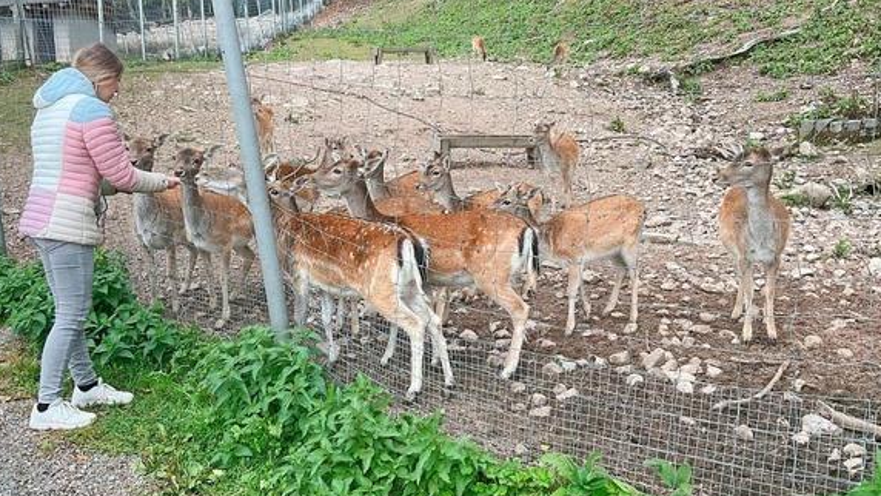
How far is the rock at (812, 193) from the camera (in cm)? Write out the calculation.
Edges: (786, 194), (832, 200)
Real span ≈ 42.5 cm
Span in pixels = sqrt((832 - 786)^2 + (200 - 194)^2) = 46 px
Focal length ≈ 920 px
Depth = focal length * real span / span in pixels = 920 * 42.5 / 46 = 850.0 cm
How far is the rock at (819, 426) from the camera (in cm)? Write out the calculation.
Edges: (801, 429), (842, 430)
Real span ≈ 20.0 cm
Span in pixels = sqrt((842 - 801)^2 + (430 - 429)^2) = 41 px
Depth = focal length * real span / span in pixels = 920 * 20.0 / 41 = 448.8 cm
